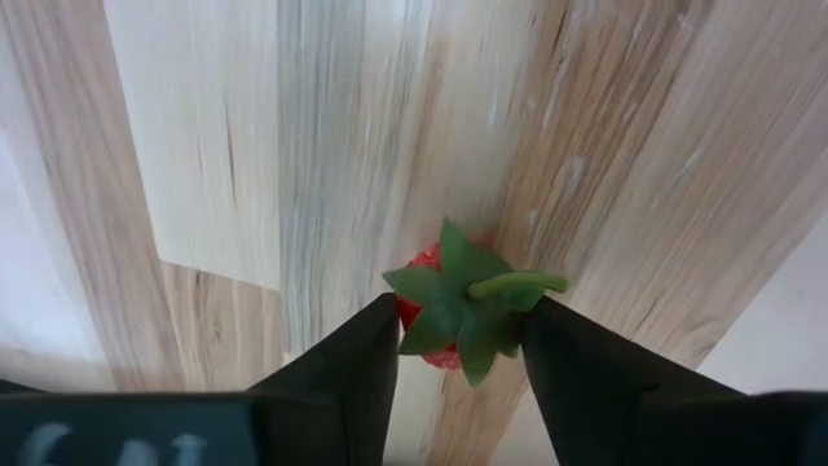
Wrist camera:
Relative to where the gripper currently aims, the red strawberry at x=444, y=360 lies 0.4 centimetres left and 0.9 centimetres down.
